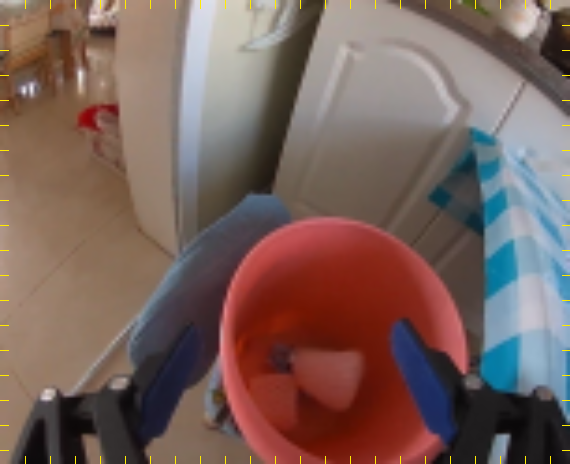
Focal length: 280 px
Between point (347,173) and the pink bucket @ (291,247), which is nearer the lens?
The pink bucket @ (291,247)

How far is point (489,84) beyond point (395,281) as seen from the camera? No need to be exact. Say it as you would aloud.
Nine centimetres

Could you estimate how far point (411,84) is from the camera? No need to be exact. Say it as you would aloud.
Forty-four centimetres

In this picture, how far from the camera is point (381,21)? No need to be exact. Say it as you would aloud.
Thirty-nine centimetres

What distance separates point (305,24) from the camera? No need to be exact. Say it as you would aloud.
Fifty-four centimetres

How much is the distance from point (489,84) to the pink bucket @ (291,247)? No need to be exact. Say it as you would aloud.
Forty-seven centimetres

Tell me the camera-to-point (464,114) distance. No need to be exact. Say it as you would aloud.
Forty-two centimetres

